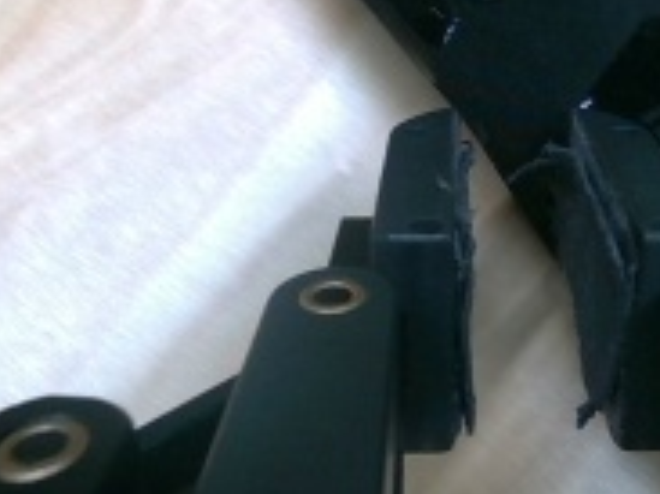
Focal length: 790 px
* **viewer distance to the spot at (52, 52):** 0.133 m
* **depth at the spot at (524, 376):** 0.113 m
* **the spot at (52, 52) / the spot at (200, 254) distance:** 0.043 m
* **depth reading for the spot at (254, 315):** 0.118 m
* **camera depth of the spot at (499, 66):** 0.116 m
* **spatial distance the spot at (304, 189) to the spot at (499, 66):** 0.036 m
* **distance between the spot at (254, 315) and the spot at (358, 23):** 0.050 m
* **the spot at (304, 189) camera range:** 0.124 m
